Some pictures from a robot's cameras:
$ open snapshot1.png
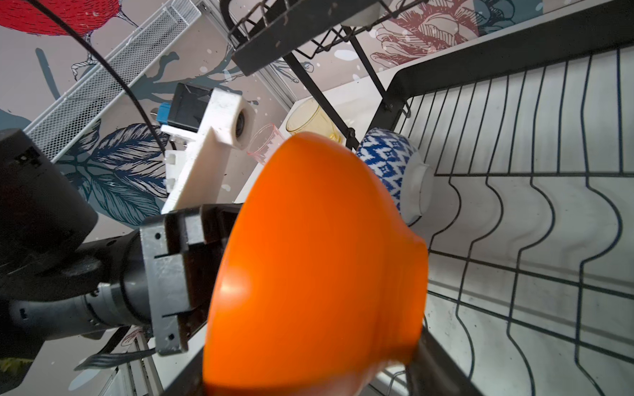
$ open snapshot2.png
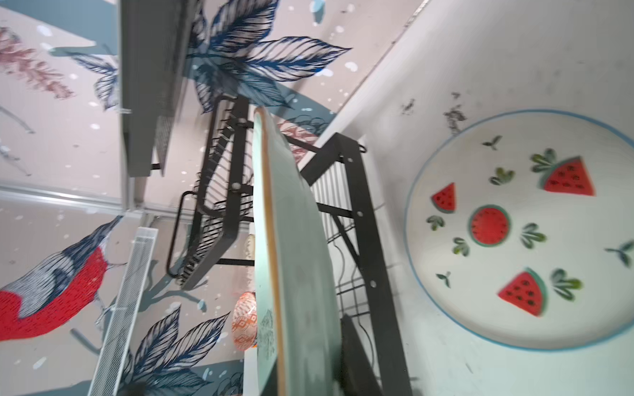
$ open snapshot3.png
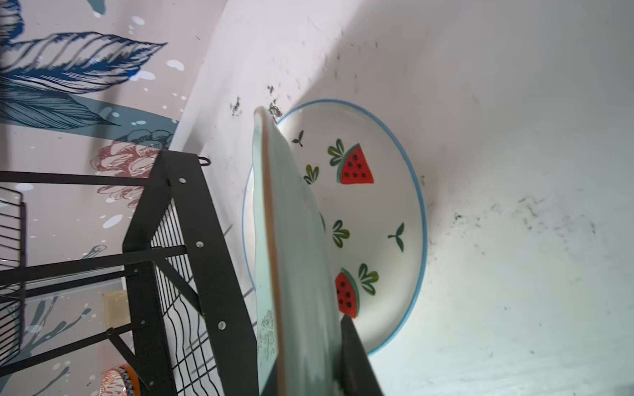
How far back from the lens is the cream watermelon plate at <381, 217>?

approximately 18.1 cm

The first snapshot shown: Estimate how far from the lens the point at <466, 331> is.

approximately 20.3 cm

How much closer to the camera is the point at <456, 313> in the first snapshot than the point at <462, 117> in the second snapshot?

9.7 cm

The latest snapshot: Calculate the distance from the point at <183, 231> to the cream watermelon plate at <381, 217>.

approximately 24.4 cm

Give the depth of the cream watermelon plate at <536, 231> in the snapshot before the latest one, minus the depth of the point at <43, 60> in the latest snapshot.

-15.1 cm

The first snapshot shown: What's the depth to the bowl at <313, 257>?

approximately 6.5 cm

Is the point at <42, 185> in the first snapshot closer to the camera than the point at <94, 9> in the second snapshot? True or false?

true

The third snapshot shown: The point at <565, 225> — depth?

approximately 13.2 cm

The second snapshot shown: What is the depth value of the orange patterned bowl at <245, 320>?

approximately 59.3 cm

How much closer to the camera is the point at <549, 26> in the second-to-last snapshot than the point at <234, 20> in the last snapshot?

10.6 cm

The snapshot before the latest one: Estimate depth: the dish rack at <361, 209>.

approximately 36.6 cm

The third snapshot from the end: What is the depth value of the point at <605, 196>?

approximately 18.4 cm

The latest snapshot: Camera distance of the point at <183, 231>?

approximately 29.9 cm

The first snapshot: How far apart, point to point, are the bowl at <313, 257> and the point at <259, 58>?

approximately 15.0 cm

